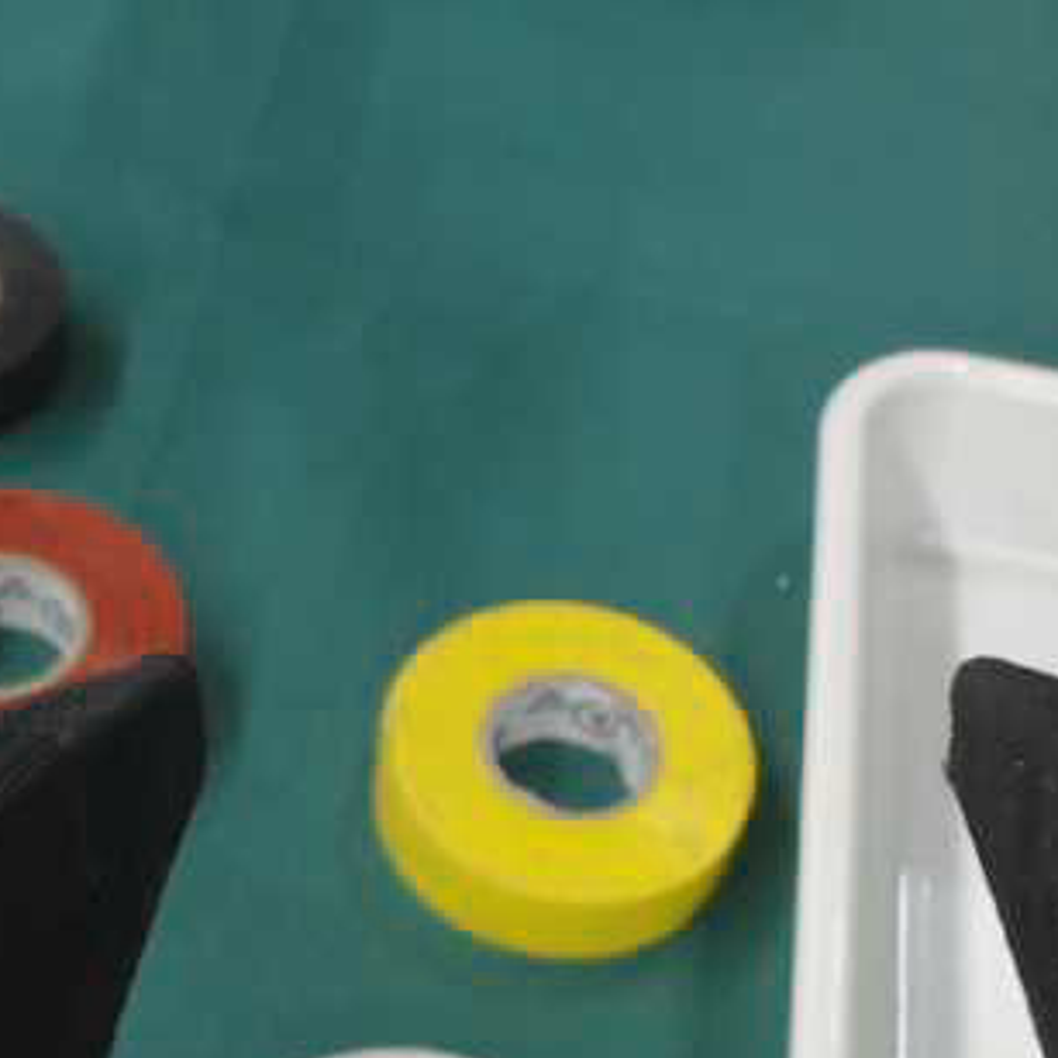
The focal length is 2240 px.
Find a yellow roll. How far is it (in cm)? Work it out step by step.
Position in the image: (535, 877)
Edge pixels: (377, 780), (756, 780)
Apparent size = 756 - 377 = 379 px
True size ≈ 7.2 cm
Distance = focal length * true size / apparent size = 2240 * 7.2 / 379 = 42.6 cm
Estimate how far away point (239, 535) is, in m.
0.471
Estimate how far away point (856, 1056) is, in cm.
37.5
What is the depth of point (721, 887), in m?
0.432
